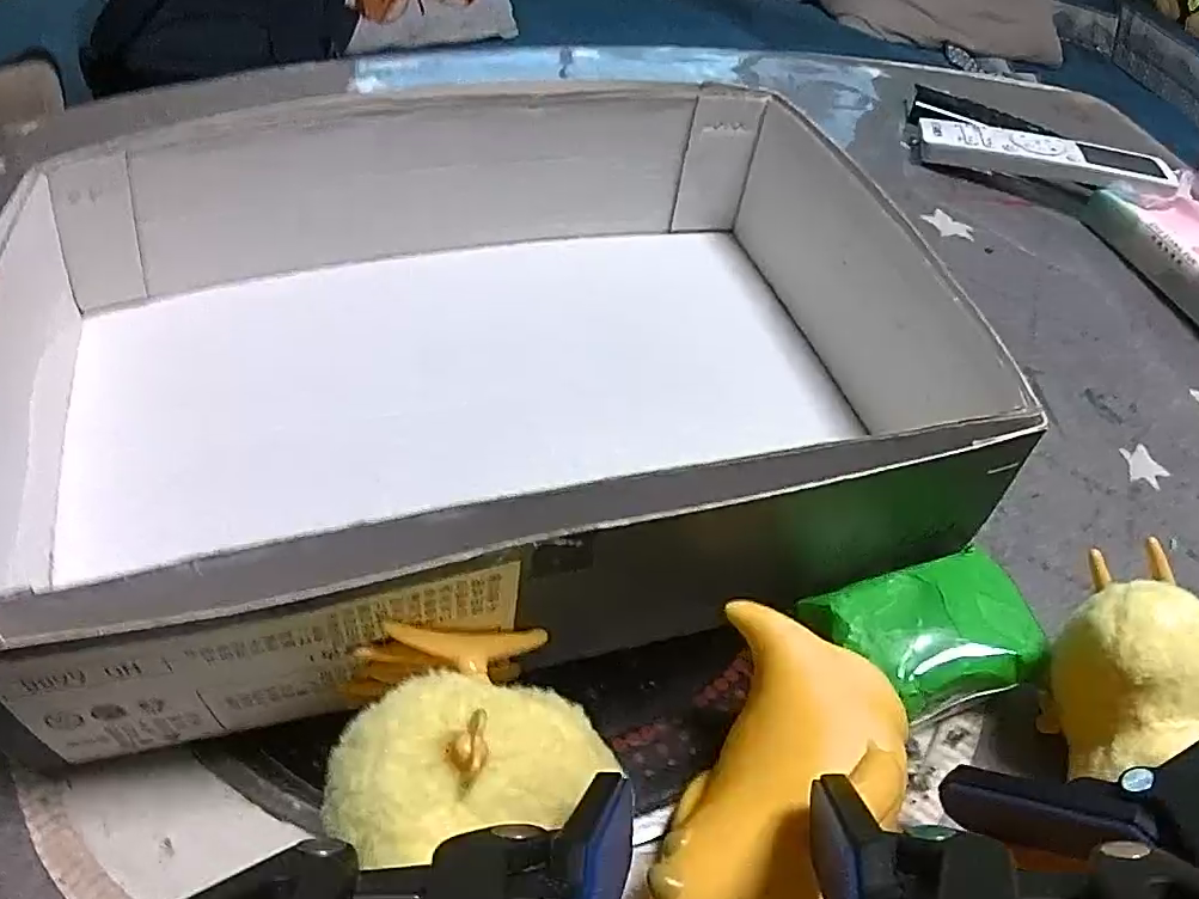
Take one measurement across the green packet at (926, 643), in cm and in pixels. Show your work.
Actual size ≈ 4.1 cm
Edge pixels: (902, 569), (948, 707)
Size in pixels = √((948 − 902)² + (707 − 569)²) = 145 px
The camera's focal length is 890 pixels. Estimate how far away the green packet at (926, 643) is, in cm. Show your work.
Distance from the camera = focal length × actual size ÷ size in pixels = 890 × 4.1 ÷ 145 = 25.2 cm
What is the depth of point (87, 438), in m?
0.23
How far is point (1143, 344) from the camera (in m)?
0.39
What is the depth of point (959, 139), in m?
0.44
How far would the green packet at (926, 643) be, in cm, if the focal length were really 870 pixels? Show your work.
Distance from the camera = focal length × actual size ÷ size in pixels = 870 × 4.1 ÷ 145 = 24.6 cm
